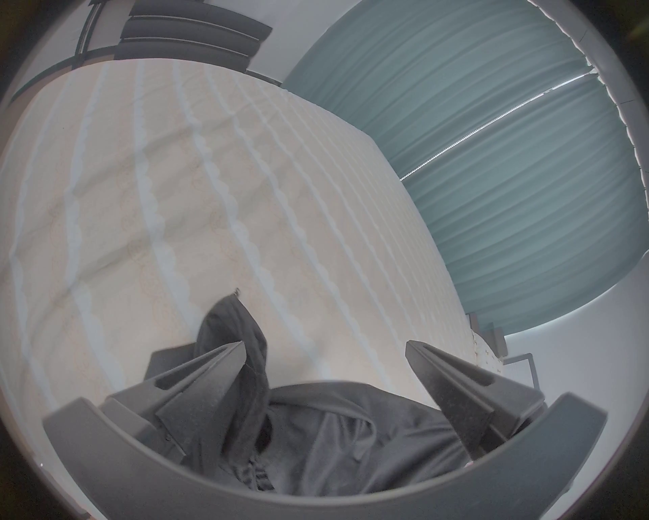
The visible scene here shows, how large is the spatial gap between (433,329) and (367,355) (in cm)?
33.9

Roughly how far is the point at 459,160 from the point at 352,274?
4.437 feet

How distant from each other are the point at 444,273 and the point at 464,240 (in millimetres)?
541

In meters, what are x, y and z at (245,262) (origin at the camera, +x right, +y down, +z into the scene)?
(-0.077, 0.002, 0.164)

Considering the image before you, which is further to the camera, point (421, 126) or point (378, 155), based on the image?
point (421, 126)

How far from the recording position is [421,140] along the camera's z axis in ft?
3.408

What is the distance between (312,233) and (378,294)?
0.521 feet

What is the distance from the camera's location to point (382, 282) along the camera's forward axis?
1.068 feet

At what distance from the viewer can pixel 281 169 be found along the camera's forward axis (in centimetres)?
25.4

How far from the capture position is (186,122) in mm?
160

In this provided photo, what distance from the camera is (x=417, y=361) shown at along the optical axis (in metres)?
0.078

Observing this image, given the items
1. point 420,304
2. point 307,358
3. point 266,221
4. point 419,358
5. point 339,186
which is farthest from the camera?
point 420,304

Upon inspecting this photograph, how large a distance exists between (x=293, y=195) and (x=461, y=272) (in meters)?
1.548

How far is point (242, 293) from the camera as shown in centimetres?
15.1

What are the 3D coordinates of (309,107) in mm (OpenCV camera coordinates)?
(-48, -530, 491)

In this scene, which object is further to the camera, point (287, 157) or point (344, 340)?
point (287, 157)

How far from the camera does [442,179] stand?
1.071 metres

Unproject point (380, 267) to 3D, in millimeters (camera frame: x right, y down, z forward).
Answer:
(114, 16, 343)

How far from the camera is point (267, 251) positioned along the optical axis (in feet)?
0.609

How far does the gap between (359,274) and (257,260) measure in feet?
0.559

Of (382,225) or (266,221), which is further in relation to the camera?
(382,225)

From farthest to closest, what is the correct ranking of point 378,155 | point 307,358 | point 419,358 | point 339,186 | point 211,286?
point 378,155 > point 339,186 > point 307,358 > point 211,286 > point 419,358

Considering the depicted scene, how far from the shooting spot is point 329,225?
0.917 ft
